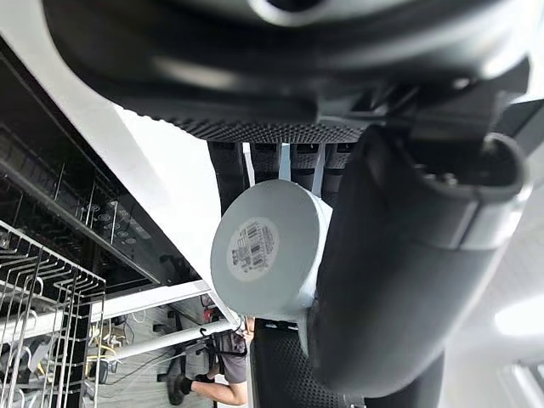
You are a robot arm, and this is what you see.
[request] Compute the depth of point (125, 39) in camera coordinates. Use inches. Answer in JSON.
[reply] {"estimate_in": 1.7}
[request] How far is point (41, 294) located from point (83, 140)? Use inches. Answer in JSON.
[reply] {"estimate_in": 16.4}
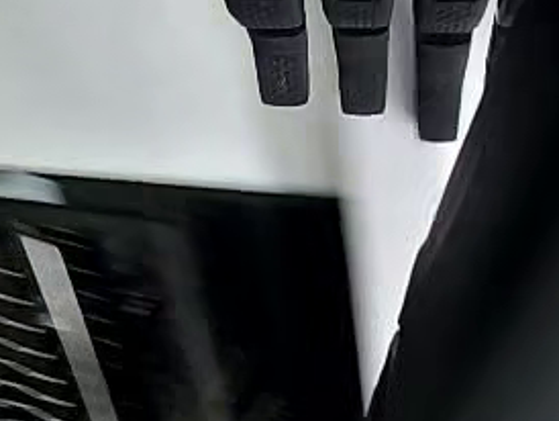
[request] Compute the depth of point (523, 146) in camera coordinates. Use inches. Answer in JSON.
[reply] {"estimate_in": 1.8}
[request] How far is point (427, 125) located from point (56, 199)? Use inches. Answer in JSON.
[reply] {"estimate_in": 9.0}
